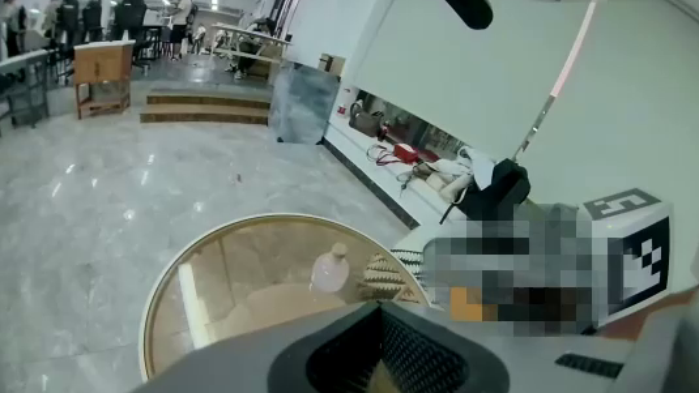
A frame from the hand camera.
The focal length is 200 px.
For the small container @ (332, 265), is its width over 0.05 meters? yes
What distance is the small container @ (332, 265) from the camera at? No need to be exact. 0.38 meters
